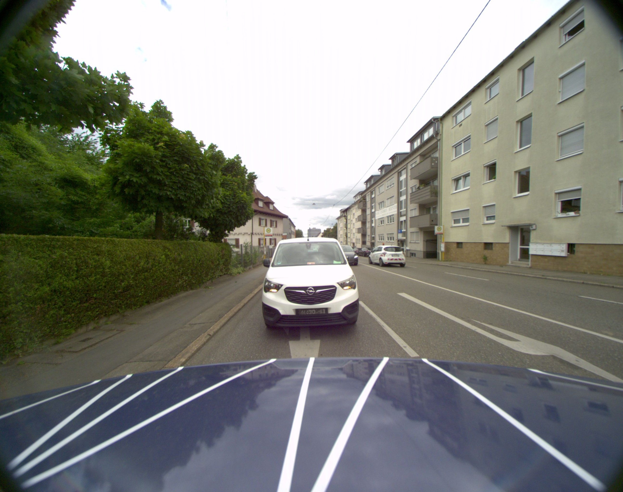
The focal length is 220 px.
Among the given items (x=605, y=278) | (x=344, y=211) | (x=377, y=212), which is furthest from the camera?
(x=344, y=211)

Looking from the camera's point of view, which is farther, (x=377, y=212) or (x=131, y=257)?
(x=377, y=212)

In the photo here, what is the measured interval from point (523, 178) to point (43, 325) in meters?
21.4

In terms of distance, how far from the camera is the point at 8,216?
7080 mm

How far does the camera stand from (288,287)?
3676 mm

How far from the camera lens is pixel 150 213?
532cm

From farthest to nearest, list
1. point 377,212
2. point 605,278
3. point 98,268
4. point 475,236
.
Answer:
1. point 377,212
2. point 475,236
3. point 605,278
4. point 98,268

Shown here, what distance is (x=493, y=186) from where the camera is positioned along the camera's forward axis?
15088mm

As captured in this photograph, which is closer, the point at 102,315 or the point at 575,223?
the point at 102,315

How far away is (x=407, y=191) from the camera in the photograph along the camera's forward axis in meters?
27.7

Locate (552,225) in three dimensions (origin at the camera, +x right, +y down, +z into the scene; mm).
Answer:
(12595, -1225, 11497)

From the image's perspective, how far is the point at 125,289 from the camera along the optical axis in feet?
14.5

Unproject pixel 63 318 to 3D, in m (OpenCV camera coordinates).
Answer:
(-3.81, 1.07, 3.34)

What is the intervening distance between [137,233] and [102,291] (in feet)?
22.1

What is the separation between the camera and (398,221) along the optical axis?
3048 cm

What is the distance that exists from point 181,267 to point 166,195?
2.08 metres

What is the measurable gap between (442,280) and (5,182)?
1623cm

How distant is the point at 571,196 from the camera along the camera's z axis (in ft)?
35.3

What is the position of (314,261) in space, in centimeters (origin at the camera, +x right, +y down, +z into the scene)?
(5, 35, 597)

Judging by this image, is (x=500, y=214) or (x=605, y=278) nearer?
(x=605, y=278)

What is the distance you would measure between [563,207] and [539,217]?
1.02 meters

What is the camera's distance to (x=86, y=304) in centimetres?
370

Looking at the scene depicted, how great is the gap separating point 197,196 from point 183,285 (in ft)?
9.12
